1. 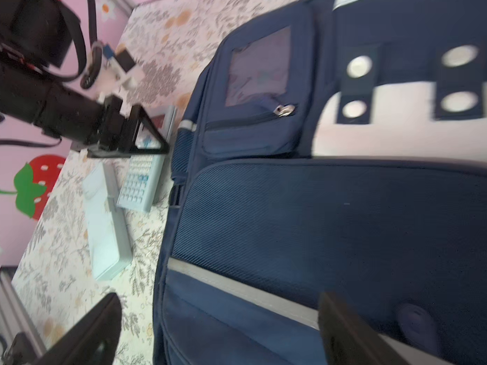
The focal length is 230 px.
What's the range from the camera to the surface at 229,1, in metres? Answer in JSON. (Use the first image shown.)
{"estimate_m": 0.416}

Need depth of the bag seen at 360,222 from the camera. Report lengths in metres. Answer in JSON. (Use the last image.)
{"estimate_m": 0.164}

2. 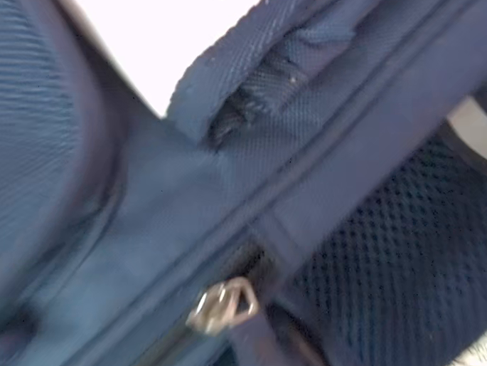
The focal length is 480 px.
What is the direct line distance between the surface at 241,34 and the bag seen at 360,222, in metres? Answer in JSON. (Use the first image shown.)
{"estimate_m": 0.250}

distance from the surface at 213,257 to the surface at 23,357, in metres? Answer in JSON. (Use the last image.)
{"estimate_m": 0.048}

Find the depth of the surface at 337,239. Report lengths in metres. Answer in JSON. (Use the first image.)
{"estimate_m": 0.168}

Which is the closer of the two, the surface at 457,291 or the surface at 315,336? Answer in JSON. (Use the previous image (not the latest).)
{"estimate": "surface at 457,291"}

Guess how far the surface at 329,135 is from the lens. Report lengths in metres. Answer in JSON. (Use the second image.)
{"estimate_m": 0.110}

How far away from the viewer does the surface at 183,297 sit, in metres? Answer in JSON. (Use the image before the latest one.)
{"estimate_m": 0.207}

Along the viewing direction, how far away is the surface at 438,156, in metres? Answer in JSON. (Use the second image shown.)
{"estimate_m": 0.128}

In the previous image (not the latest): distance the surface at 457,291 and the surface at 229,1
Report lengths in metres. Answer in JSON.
{"estimate_m": 0.479}

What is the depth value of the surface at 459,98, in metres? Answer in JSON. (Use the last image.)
{"estimate_m": 0.117}

